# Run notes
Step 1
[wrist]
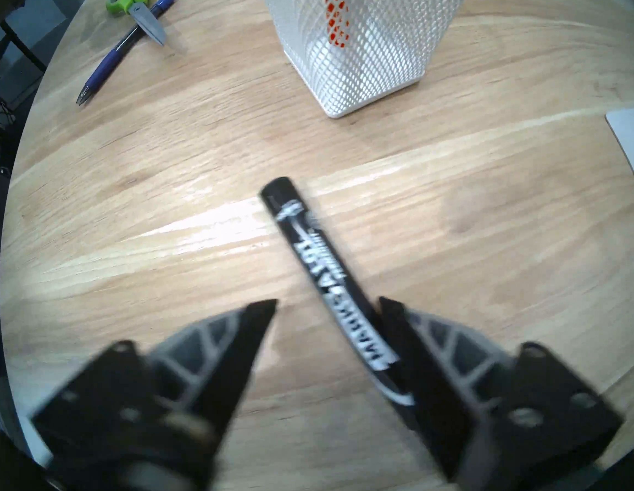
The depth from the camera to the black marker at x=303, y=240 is 12.3 cm.
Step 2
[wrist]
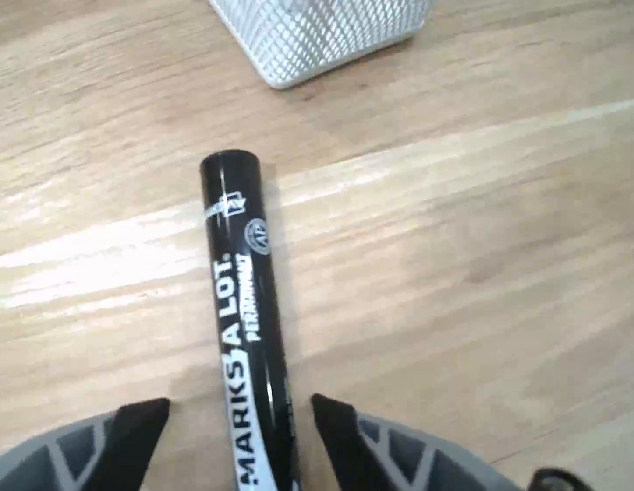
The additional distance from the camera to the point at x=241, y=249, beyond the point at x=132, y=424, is 2.1 cm.
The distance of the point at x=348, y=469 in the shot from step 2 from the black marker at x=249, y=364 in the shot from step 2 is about 3.4 cm.
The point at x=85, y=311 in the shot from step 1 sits 14.4 cm from the camera.
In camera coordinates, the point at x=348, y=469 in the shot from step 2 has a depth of 9.2 cm.
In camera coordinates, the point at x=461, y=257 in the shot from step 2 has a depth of 14.6 cm.
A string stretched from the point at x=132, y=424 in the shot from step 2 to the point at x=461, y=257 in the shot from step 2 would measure 11.3 cm.
